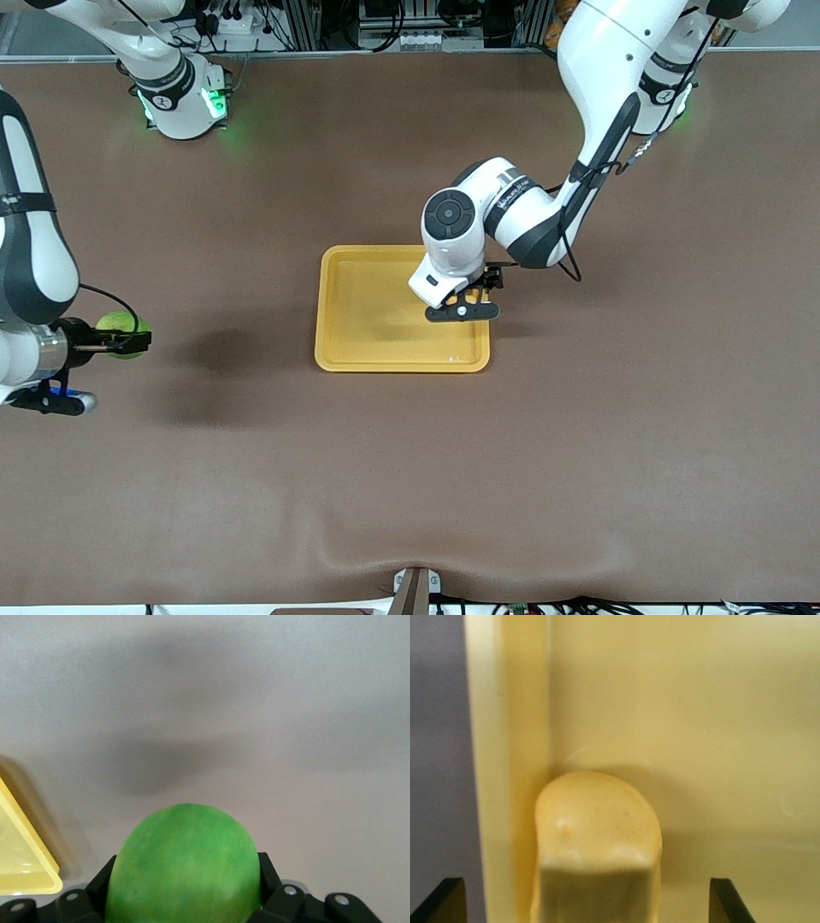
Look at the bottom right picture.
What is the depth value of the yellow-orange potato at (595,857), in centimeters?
16.5
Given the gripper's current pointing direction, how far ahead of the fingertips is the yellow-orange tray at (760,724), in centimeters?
2.5
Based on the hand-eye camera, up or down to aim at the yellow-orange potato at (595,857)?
up
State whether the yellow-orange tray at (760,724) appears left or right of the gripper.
right
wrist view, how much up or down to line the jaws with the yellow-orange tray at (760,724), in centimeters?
up: 7.2
